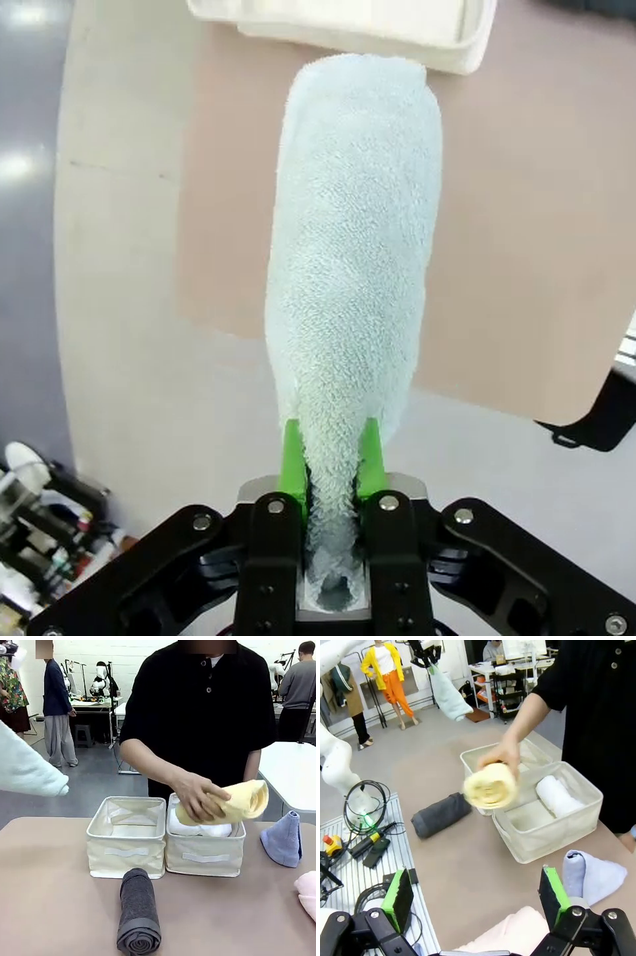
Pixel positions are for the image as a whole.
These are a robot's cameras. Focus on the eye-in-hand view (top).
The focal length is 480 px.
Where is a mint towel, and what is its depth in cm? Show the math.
Pixel: (354, 238)
Edges: (266, 325), (418, 342)
Apparent span = √((418 - 266)² + (342 - 325)²) = 153 px
Actual span ≈ 5.4 cm
Distance = focal length · actual span / apparent span = 480 · 5.4 / 153 = 16.9 cm
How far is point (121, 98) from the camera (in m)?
1.44
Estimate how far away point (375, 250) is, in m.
0.16
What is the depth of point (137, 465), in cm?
211.8
